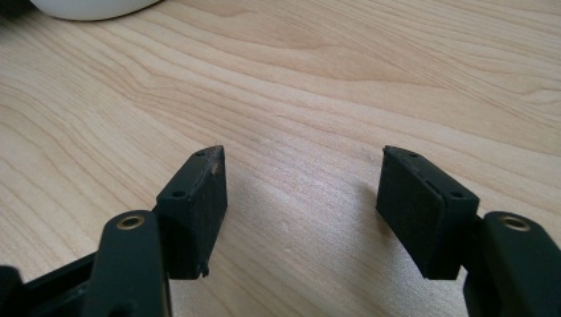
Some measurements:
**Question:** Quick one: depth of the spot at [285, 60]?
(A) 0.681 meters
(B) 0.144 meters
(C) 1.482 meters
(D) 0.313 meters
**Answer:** (B) 0.144 meters

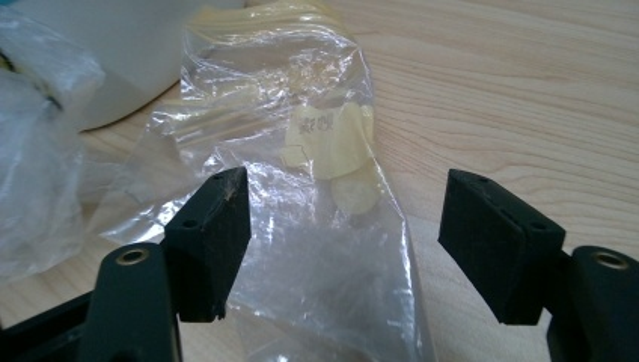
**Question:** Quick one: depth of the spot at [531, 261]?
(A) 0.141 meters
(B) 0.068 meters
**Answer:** (B) 0.068 meters

